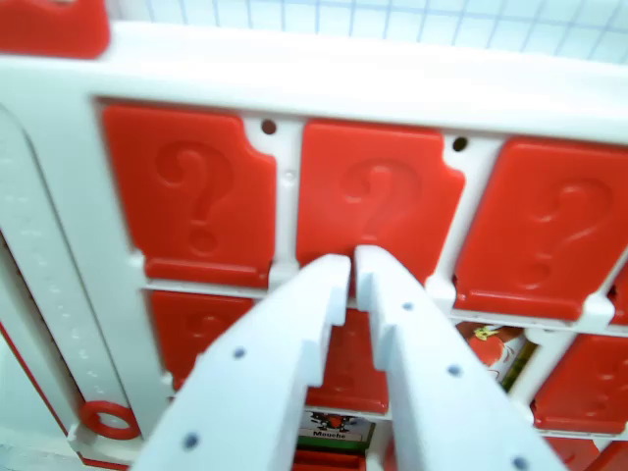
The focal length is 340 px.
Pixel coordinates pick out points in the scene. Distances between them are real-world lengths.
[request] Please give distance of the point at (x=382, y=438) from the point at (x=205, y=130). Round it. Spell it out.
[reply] ten centimetres
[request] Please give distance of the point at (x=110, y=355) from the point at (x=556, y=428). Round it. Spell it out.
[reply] twelve centimetres
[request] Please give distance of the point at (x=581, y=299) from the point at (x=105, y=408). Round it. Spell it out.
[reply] thirteen centimetres
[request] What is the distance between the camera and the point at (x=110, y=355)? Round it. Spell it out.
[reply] nine centimetres
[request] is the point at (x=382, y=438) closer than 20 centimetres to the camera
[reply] yes
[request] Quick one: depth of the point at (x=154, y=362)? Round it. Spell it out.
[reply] nine centimetres
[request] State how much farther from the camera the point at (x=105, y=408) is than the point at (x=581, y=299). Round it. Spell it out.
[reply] three centimetres
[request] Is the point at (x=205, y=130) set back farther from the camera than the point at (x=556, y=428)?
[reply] no
